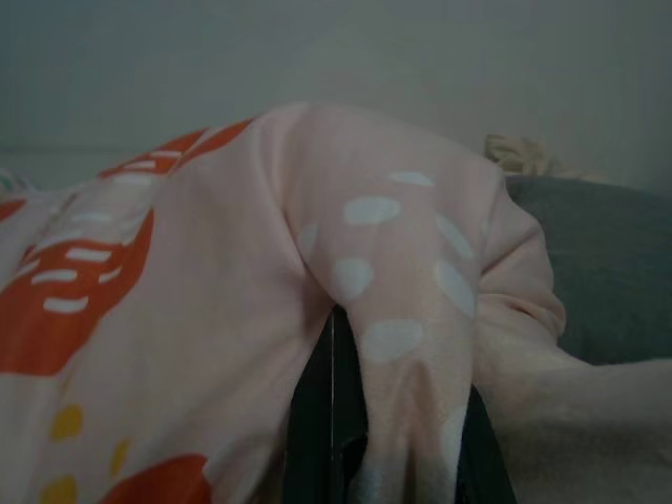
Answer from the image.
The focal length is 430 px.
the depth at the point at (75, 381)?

~11.1 cm

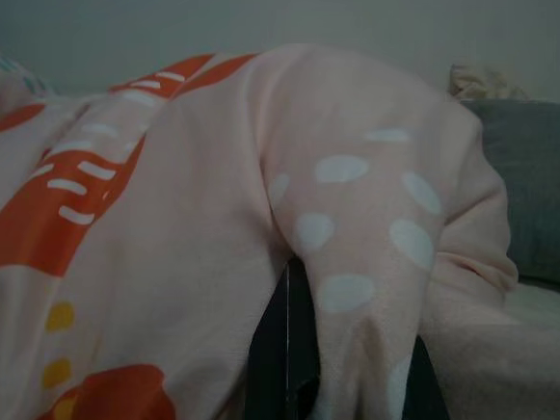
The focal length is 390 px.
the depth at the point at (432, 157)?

~11.1 cm

